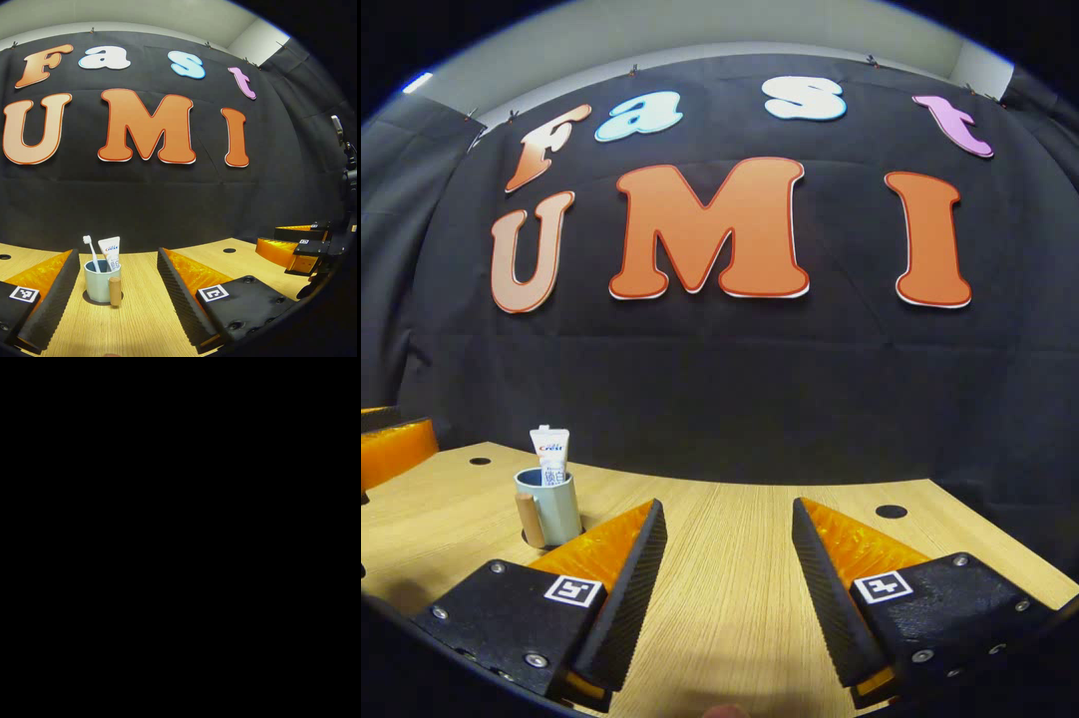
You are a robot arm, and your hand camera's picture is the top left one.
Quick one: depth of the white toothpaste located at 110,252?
29.5 cm.
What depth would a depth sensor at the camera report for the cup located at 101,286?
25.5 cm.
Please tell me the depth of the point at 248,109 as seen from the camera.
86.7 cm.
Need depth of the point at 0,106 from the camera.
33.7 cm.
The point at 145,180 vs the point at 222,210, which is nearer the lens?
The point at 145,180.
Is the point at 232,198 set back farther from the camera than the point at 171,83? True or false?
True.
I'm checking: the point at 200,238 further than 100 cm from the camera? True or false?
False.
